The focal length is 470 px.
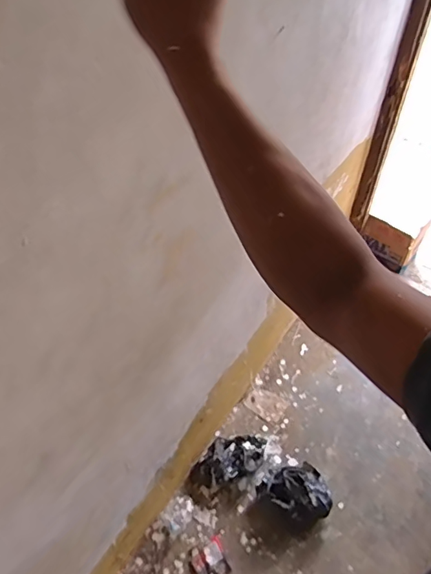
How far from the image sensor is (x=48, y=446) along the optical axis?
75.0 centimetres

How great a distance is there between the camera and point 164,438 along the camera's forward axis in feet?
3.722

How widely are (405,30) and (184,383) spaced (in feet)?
3.440

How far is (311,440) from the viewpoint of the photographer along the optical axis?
5.069ft

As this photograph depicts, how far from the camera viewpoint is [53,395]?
0.686 metres

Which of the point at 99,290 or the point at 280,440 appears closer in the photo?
the point at 99,290

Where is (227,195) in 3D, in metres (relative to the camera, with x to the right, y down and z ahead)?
(0.010, -0.075, 0.376)

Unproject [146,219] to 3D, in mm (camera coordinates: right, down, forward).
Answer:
(-94, -98, 669)

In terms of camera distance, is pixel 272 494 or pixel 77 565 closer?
pixel 77 565

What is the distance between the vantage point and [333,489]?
1.413 metres

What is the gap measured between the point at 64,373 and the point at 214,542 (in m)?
0.894

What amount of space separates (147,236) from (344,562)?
1107 millimetres

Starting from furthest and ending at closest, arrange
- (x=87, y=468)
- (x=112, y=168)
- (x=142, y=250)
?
(x=87, y=468) → (x=142, y=250) → (x=112, y=168)

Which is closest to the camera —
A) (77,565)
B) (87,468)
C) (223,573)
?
(87,468)

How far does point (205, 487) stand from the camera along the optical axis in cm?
142.9

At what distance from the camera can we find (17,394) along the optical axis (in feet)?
1.995

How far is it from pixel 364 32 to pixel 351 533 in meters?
1.289

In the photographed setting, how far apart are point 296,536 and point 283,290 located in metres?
1.174

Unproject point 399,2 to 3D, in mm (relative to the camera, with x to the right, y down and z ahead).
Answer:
(448, -695, 1027)

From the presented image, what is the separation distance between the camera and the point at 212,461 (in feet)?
4.658

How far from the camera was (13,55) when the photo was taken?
1.244 ft

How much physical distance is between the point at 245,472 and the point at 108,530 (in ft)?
1.374
